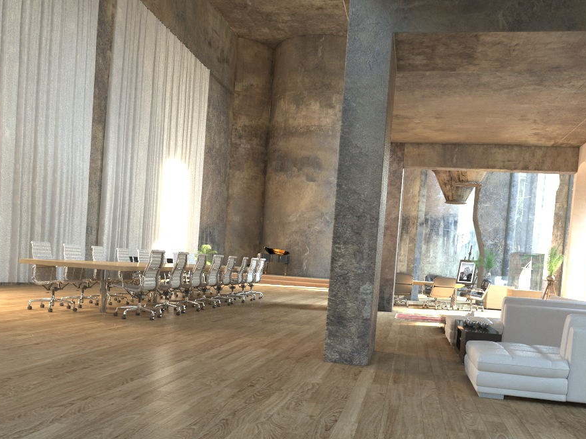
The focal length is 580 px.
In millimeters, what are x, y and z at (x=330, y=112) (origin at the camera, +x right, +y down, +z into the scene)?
(1714, -4891, 27770)

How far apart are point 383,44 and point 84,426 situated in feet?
14.7

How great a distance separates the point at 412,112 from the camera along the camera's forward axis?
1089 centimetres

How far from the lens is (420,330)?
30.9ft

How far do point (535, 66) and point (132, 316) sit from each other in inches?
245

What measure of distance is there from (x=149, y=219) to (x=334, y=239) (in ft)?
48.6

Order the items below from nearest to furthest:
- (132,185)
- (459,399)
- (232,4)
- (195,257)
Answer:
1. (459,399)
2. (132,185)
3. (195,257)
4. (232,4)

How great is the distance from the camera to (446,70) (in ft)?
22.4

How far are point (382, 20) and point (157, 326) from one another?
456 centimetres

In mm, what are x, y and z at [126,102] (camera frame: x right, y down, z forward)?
(-5006, -3480, 18028)

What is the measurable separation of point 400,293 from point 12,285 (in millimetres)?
9590

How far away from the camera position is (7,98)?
12.9 metres

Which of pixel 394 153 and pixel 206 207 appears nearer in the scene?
pixel 394 153

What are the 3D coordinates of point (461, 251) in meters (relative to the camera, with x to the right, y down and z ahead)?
(7.61, 1.47, 26.40)

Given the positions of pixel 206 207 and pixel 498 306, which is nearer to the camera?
pixel 498 306

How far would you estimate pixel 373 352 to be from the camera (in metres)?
6.48

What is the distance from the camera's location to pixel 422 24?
5.86 m

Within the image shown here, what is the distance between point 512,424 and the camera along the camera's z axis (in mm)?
3741

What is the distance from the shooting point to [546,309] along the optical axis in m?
7.55

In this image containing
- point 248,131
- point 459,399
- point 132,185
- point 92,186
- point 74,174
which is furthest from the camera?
point 248,131

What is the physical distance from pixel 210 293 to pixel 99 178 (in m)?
5.06

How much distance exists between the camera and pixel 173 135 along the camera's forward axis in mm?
21601
